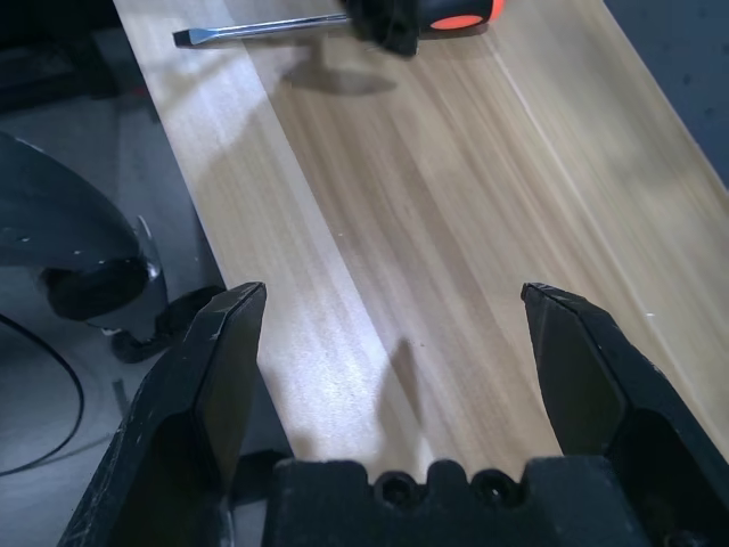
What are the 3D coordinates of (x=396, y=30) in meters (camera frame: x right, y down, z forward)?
(0.021, -0.131, 0.245)

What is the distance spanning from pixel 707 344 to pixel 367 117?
20.9cm

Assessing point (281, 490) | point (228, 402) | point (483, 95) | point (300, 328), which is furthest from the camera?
point (483, 95)

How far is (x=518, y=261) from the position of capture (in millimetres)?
221

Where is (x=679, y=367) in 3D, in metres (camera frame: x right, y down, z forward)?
(0.158, 0.048, 0.220)

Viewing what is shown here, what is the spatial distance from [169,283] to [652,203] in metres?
0.698

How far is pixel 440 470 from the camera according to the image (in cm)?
6.2

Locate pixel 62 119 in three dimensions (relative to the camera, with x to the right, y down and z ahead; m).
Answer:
(-0.548, -0.278, 0.818)

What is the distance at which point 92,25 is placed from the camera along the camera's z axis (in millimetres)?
852

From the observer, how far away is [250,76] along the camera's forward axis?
0.734ft

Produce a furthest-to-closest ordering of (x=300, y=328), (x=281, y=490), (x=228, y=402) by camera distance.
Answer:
(x=300, y=328) > (x=228, y=402) > (x=281, y=490)

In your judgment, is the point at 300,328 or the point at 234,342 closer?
the point at 234,342

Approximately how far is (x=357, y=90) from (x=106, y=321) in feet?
1.287

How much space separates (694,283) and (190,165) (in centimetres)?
26.3

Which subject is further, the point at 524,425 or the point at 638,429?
the point at 524,425

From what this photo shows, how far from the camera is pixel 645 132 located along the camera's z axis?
264mm

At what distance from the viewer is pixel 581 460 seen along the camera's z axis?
6.2 centimetres

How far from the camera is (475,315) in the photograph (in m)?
0.208

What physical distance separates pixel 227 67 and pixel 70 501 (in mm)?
686

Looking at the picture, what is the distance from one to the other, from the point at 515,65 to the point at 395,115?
87 millimetres

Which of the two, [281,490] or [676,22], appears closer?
[281,490]

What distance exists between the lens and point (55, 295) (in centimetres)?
39.3

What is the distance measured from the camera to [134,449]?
0.068 meters
